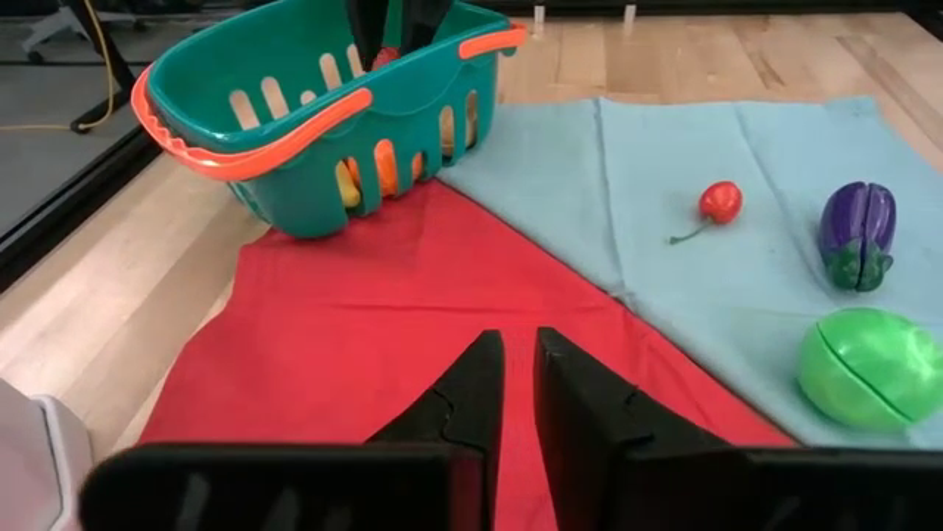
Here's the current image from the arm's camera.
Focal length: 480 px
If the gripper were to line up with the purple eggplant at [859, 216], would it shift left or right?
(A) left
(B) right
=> B
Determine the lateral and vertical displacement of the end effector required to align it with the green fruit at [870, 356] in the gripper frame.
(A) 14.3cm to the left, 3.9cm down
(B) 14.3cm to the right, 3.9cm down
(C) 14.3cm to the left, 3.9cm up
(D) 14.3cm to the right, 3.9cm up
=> B
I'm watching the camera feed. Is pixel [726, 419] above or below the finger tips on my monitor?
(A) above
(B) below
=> B
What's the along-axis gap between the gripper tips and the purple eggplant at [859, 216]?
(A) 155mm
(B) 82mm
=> A
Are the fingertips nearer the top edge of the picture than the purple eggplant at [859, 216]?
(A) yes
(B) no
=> B
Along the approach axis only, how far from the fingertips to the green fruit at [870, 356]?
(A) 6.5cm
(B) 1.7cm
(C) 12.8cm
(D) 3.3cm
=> A
